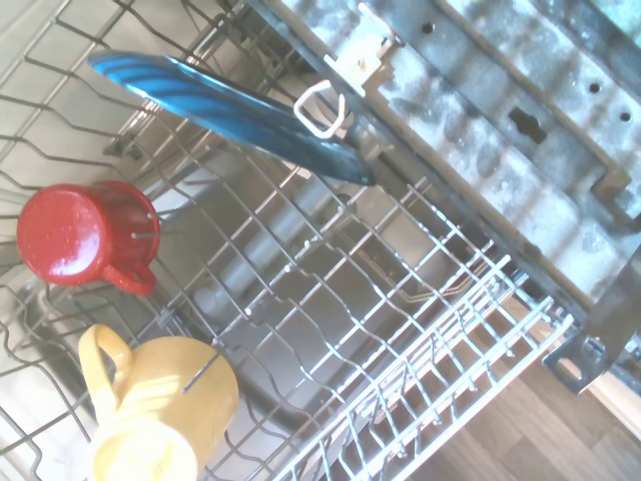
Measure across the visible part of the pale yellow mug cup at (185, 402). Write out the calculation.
Real size ≈ 12.0 cm
Edges: (91, 402), (237, 402)
Apparent size = 237 − 91 = 146 px
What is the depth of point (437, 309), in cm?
53.7
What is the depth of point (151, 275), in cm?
52.6
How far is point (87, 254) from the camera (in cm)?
47.7
